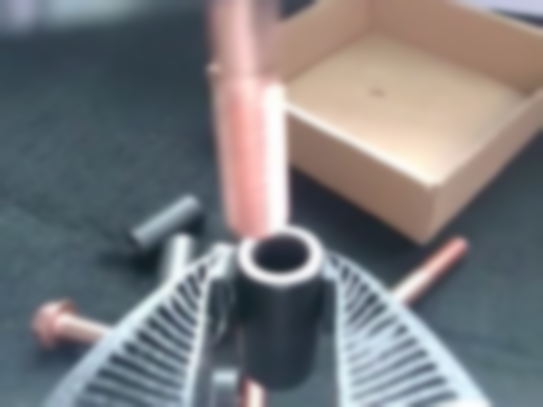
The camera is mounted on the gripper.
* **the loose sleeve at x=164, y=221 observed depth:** 10.3in
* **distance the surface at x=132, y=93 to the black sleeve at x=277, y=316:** 11.1in
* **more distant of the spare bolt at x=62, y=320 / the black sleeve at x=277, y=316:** the spare bolt
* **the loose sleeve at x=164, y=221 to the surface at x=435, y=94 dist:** 7.6in
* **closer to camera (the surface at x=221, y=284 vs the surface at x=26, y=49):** the surface at x=221, y=284
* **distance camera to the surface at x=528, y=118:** 11.0in
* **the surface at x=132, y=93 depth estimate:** 14.6in
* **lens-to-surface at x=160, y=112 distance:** 13.9in
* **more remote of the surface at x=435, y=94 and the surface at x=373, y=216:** the surface at x=435, y=94
